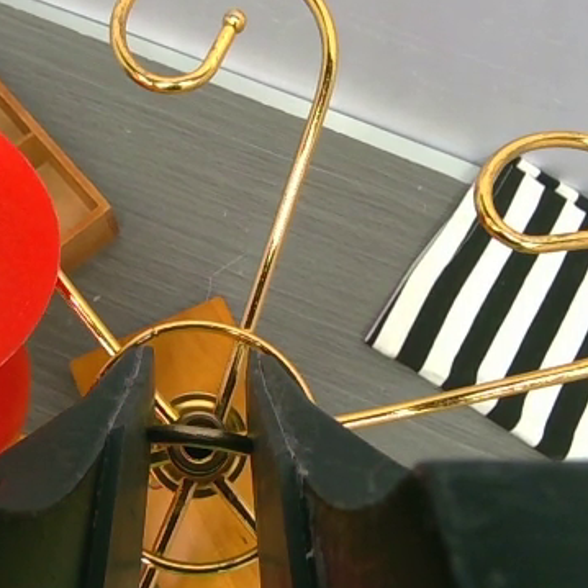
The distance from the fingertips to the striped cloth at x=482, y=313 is 0.390 metres.
